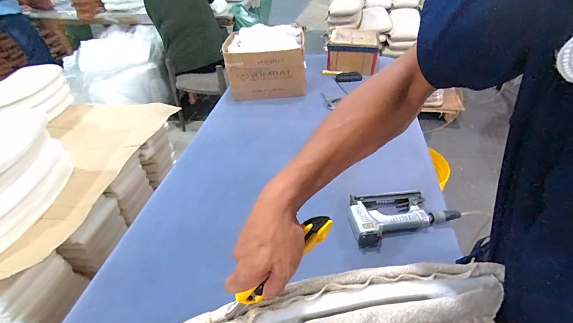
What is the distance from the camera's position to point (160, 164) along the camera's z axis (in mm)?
1433

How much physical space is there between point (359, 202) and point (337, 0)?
6.101 ft

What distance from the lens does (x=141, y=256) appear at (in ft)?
2.004

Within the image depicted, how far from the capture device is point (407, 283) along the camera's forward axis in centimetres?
34.0

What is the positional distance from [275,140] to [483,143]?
181.3cm

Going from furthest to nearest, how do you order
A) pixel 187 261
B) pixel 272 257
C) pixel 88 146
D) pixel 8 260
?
pixel 88 146 > pixel 8 260 > pixel 187 261 > pixel 272 257

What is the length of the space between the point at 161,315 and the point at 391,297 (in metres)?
0.430

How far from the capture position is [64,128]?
1257 millimetres

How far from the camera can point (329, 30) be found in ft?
6.226

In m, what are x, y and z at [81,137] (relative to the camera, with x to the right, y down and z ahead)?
(-0.845, -0.097, 1.128)

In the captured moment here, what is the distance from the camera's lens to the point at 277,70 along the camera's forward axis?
3.343 feet

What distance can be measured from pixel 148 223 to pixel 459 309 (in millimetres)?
659

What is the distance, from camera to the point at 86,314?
0.527 meters

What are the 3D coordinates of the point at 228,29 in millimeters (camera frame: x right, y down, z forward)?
(-497, -1121, 2336)

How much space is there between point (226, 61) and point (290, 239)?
88.2 cm

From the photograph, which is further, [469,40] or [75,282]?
[75,282]

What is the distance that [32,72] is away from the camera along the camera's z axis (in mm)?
1252

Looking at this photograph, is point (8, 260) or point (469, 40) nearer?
point (469, 40)

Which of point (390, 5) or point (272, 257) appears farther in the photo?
point (390, 5)

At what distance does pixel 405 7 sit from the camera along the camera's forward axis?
2.064 metres

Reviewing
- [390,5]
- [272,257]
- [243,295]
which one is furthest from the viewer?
[390,5]

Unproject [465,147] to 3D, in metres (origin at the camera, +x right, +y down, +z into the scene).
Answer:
(1.320, -0.105, 2.022)

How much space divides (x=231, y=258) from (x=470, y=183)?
1.735m
